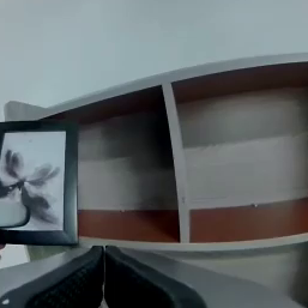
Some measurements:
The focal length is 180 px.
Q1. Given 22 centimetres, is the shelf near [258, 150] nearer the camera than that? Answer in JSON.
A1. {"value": false}

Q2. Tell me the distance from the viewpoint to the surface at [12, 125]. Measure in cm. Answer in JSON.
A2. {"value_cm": 18}

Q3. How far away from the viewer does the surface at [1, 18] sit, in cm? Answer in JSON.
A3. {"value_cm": 44}

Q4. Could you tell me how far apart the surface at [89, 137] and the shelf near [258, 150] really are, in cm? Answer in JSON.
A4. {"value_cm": 34}

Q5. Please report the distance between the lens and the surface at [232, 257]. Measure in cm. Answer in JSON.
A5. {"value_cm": 35}

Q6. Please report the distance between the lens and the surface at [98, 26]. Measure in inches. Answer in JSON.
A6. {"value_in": 15}

